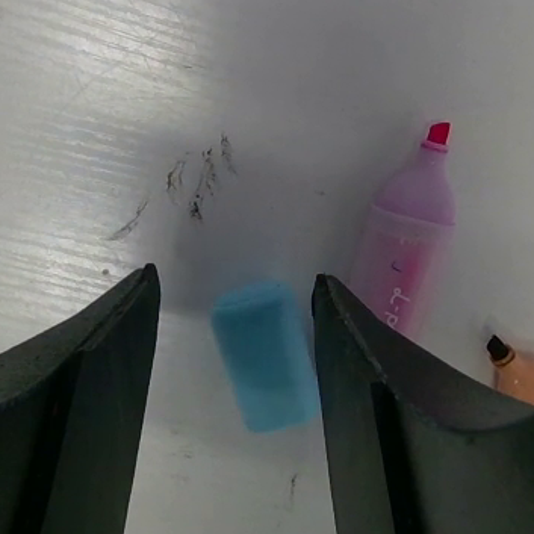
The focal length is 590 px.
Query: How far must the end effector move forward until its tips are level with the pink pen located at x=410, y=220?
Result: 1.9 centimeters
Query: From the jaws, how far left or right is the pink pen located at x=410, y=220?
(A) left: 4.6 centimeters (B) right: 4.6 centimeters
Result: B
